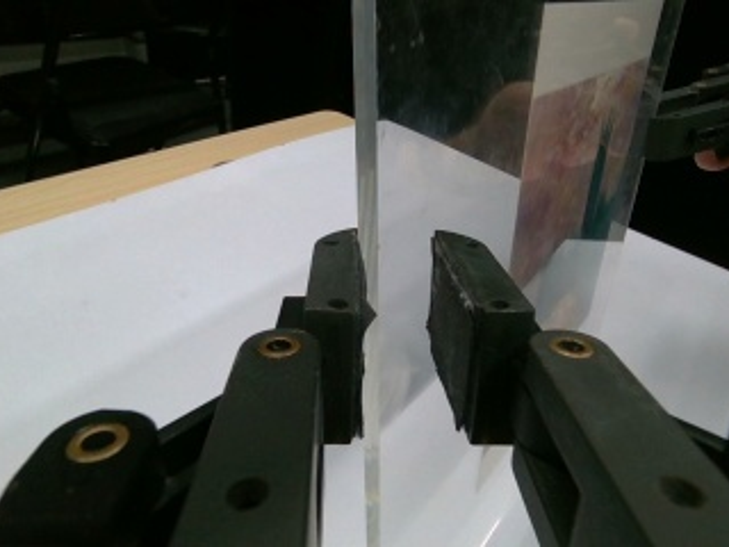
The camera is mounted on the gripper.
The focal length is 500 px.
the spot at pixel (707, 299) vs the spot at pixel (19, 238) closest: The spot at pixel (19, 238)
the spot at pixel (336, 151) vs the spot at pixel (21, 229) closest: The spot at pixel (21, 229)
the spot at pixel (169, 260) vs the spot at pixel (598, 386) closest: The spot at pixel (598, 386)
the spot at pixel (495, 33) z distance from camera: 98 mm
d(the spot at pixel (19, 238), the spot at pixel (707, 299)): 601 mm
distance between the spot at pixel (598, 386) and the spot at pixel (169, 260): 368 mm
